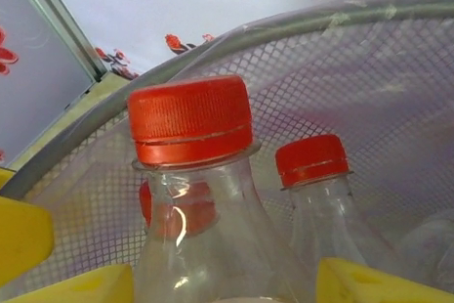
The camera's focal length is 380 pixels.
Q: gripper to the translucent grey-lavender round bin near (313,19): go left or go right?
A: Right.
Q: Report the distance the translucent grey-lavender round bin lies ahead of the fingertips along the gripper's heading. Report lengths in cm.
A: 7.0 cm.
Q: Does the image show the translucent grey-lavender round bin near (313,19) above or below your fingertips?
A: Above.
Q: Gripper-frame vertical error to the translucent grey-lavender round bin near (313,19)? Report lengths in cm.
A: Up: 5.2 cm.
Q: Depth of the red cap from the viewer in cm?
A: 8.0 cm.
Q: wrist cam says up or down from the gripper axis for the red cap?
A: Up.
